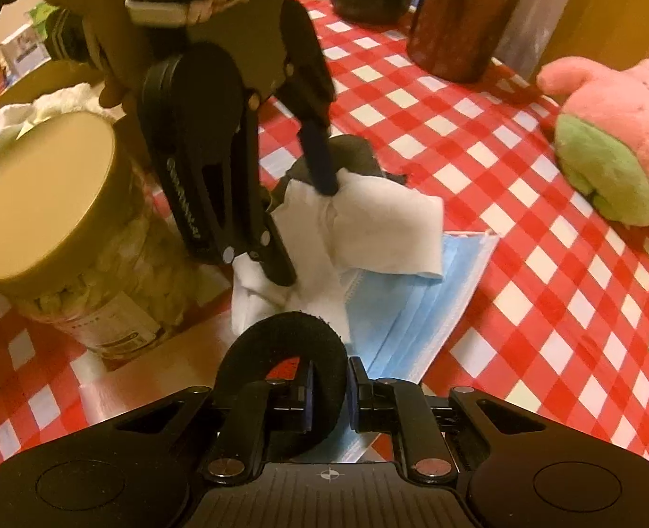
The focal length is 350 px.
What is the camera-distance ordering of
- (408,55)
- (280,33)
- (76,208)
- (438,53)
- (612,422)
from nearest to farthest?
(76,208) → (280,33) → (612,422) → (438,53) → (408,55)

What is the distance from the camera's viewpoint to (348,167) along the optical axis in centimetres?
24.8

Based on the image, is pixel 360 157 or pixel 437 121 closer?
pixel 360 157

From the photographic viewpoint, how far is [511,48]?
92.4 cm

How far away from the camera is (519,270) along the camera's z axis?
9.96 inches

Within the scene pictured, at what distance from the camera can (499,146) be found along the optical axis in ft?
1.046

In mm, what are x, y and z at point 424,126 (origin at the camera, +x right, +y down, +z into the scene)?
(98, -137, 323)

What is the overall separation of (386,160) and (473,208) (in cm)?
8.6

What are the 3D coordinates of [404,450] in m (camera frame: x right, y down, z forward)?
(0.015, 0.036, 0.060)

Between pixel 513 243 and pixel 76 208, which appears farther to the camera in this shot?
pixel 513 243

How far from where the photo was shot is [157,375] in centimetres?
19.9

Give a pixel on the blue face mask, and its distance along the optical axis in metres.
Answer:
(406,313), 0.201 metres

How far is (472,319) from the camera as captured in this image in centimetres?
23.2

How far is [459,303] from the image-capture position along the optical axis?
181 millimetres

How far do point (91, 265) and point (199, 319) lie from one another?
0.357ft

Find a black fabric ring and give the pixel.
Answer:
(283, 351)

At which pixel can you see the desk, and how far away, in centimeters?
(543,285), 24.8 centimeters

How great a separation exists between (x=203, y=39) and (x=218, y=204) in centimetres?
6.5

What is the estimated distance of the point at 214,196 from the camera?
0.429ft

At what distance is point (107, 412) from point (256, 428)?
0.182m
